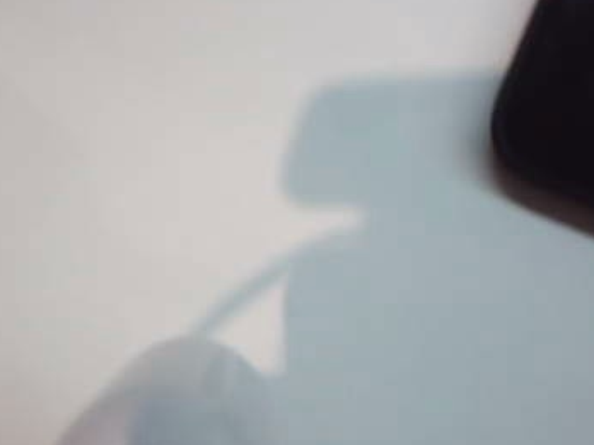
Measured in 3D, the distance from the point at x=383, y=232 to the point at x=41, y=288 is 9 cm.
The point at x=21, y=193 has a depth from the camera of 21 cm.
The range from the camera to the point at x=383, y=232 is 18 cm.
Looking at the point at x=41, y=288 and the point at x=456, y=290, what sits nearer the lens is the point at x=456, y=290.
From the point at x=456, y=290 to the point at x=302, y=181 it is 4 cm.
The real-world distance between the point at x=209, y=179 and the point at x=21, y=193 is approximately 6 cm.
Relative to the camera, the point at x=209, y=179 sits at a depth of 20 cm.
